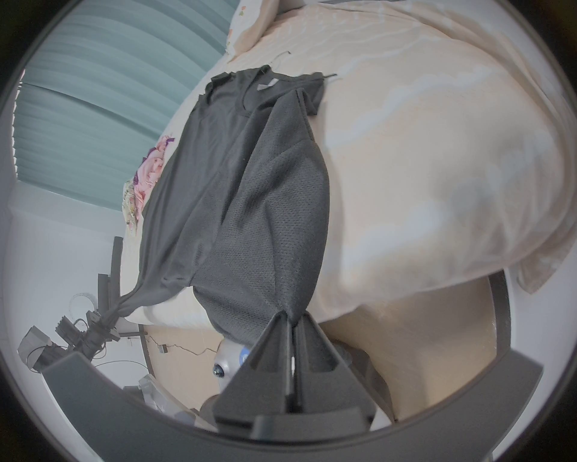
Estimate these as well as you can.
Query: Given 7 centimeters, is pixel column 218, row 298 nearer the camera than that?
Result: no
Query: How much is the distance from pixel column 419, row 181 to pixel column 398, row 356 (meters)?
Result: Straight line: 0.550 meters.
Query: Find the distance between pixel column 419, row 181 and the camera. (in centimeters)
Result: Roughly 6.8 centimeters.
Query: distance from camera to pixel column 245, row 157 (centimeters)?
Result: Maybe 13.6 centimeters.
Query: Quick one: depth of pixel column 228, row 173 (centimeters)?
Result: Roughly 14.4 centimeters.
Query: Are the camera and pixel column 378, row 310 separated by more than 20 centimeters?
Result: yes
